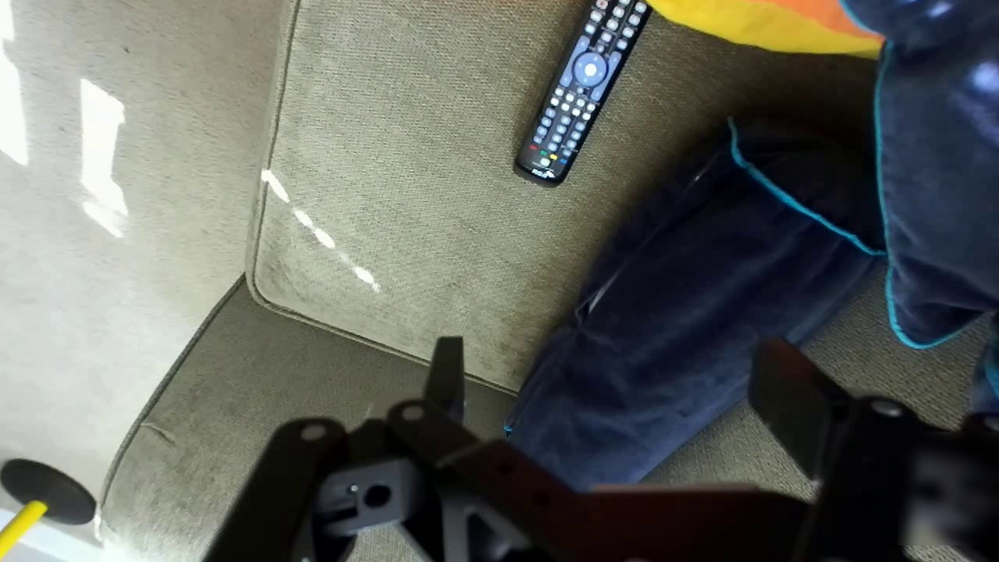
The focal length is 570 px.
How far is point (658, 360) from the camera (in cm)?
47.2
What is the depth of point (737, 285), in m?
0.427
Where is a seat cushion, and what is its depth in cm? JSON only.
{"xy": [414, 247], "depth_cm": 60.3}
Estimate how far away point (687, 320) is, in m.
0.452
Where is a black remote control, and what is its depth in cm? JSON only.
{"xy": [567, 114], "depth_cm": 48.4}
